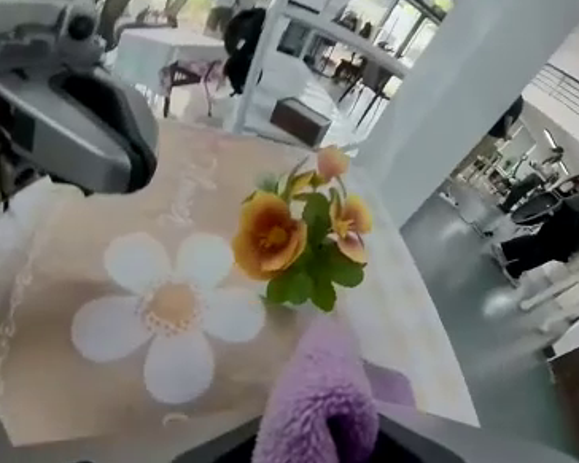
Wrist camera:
Prompt: Find the difference in distance from the camera, the surface at (446, 217) versus the surface at (408, 169). Report lengths in m. Tell me briefly.
Response: Close to 1.242 meters.

Prompt: Find the difference in distance from the camera, the surface at (462, 322) versus the surface at (261, 239). Report lengths in m. Tell me briefly.
Response: Close to 0.961 meters.

Prompt: Find the difference in distance from the camera, the surface at (465, 295) versus the surface at (148, 311). Report lengths in m. Tell me briefly.
Response: Close to 1.100 meters.

